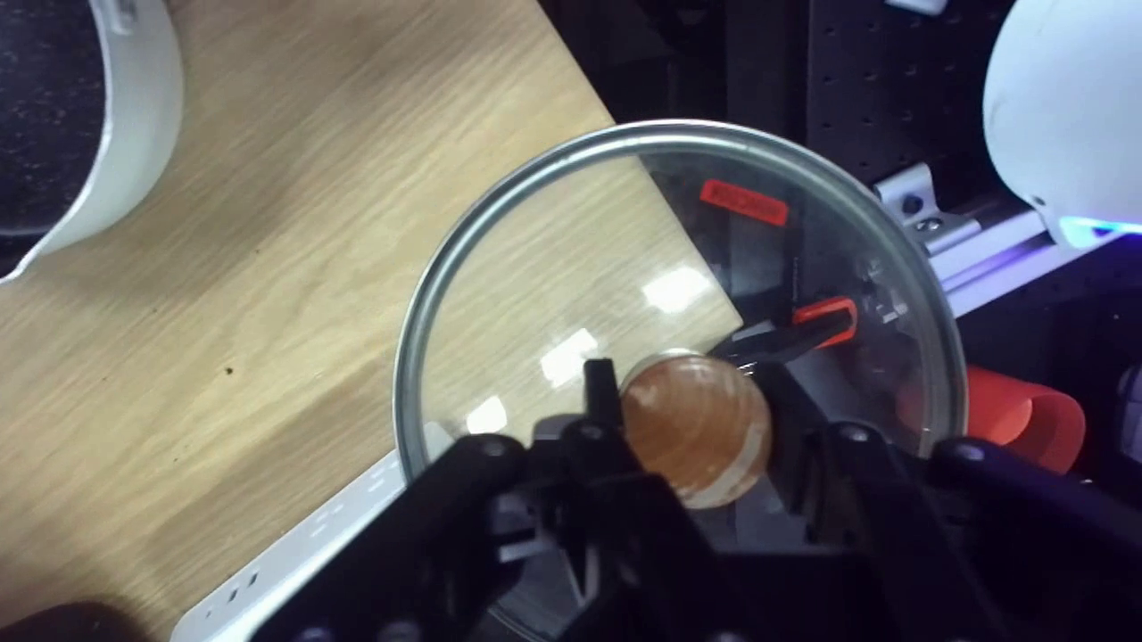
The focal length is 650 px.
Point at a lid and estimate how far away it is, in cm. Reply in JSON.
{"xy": [680, 239], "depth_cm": 36.1}
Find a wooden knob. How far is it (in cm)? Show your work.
Location: (696, 408)
Opposite edges: (656, 362), (745, 491)
Size in pixels = √((745 − 656)² + (491 − 362)²) = 157 px
Actual size ≈ 3.7 cm
Depth = focal length × actual size / size in pixels = 650 × 3.7 / 157 = 15.3 cm
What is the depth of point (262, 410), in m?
0.344
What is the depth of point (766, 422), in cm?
15.3
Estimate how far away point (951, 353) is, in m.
0.221
